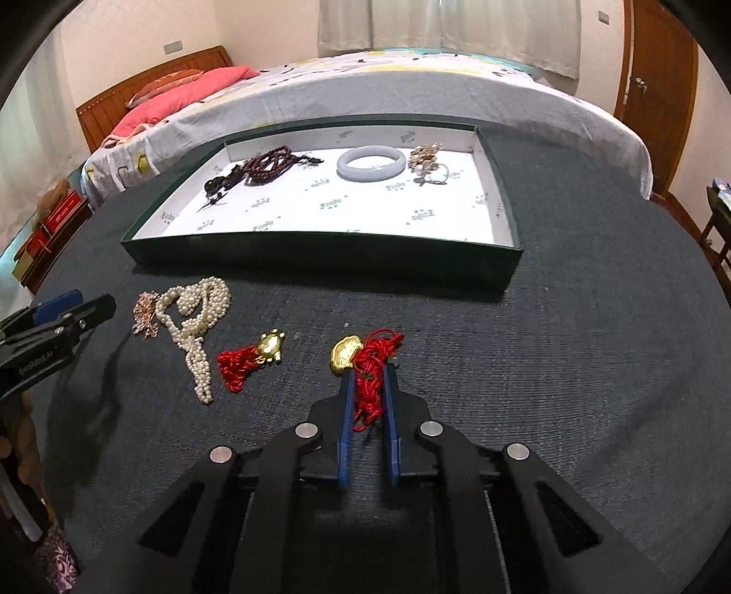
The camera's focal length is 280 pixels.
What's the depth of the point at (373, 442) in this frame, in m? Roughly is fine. 0.11 meters.
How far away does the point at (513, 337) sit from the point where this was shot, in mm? 139 millimeters.
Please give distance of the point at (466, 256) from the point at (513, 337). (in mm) 52 millimeters.
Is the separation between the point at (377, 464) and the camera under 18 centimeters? Yes.
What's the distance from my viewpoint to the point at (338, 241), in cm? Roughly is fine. 15 centimeters.
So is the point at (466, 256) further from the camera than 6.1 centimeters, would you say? Yes.
